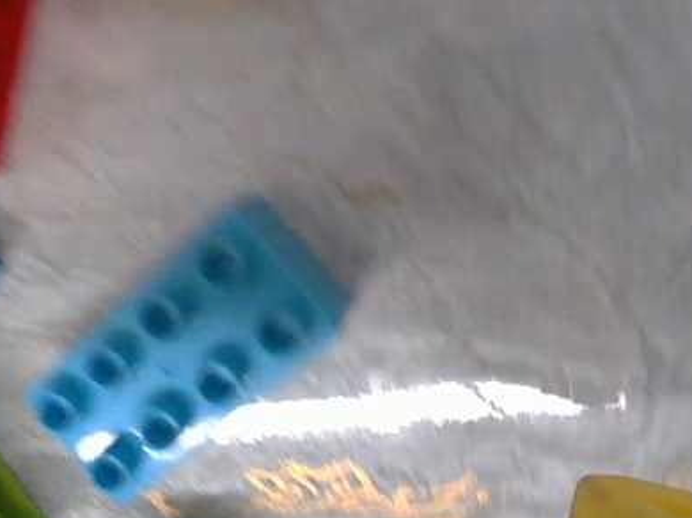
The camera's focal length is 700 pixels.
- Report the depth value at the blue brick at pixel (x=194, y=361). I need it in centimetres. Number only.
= 13.0
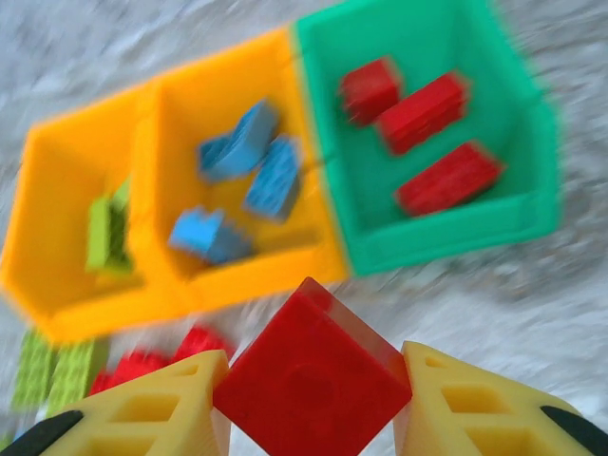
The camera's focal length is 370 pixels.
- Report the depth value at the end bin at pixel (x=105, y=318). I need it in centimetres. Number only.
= 26.9
